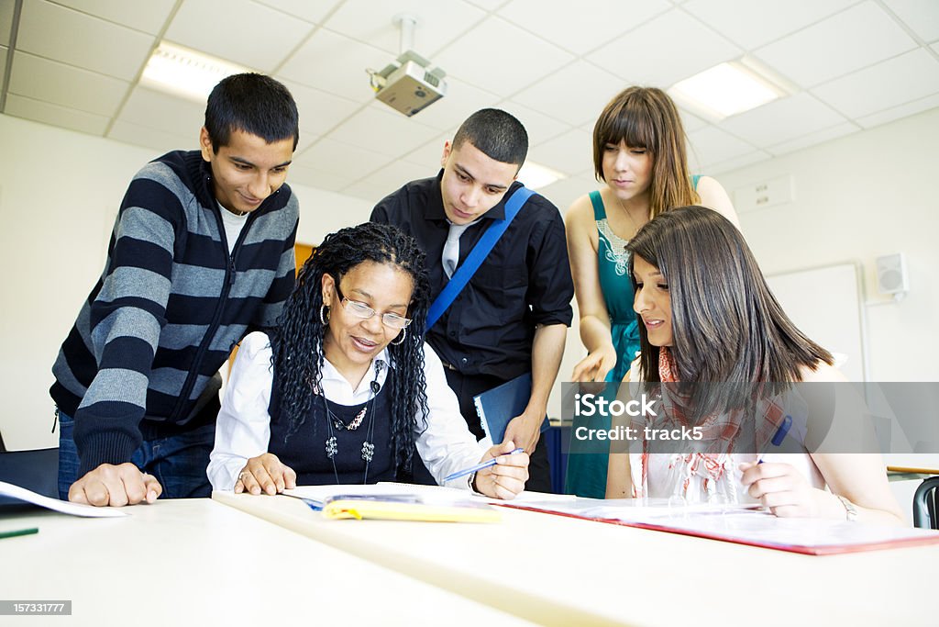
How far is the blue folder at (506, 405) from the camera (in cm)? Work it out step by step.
Endpoints: (475, 408), (531, 383)
Physical size ≈ 15.3 cm
Size in pixels = √((531 − 475)² + (408 − 383)²) = 61 px
Focal length ≈ 640 px
Depth = focal length × physical size ÷ size in pixels = 640 × 15.3 ÷ 61 = 160.5 cm
